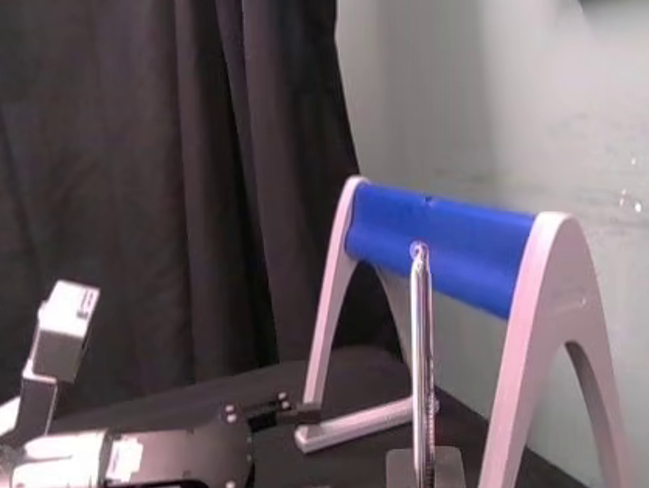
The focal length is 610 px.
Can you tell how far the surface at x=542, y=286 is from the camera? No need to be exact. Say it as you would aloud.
Thirty-five centimetres.
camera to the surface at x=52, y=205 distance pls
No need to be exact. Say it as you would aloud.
One hundred twenty-five centimetres.
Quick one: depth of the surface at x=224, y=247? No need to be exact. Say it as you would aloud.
One hundred thirteen centimetres.
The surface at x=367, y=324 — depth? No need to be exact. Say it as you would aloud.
One hundred twenty-five centimetres.
